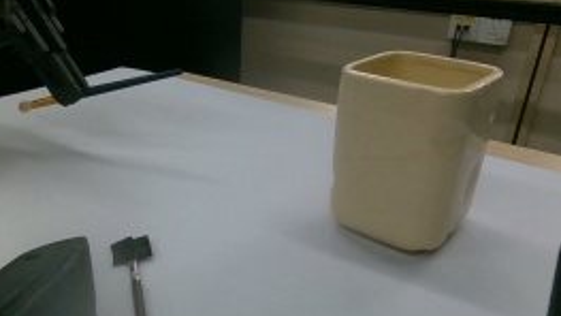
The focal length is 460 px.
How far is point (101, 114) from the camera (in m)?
0.533
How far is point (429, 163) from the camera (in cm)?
26.3
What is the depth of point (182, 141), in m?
0.466
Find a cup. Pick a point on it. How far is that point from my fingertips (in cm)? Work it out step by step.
Where the fingertips would meet: at (314, 256), depth ≈ 11.2 cm
Cup: at (412, 148), depth ≈ 26.3 cm
Forward = object depth - fingertip depth = 26.3 - 11.2 = 15.1 cm
Right of the fingertips ≈ 6.8 cm
Down from the fingertips ≈ -5.0 cm
Straight-line distance = sqrt(forward^2 + right^2 + down^2) = sqrt(15.1^2 + 6.8^2 + (-5.0)^2) = 17.3 cm
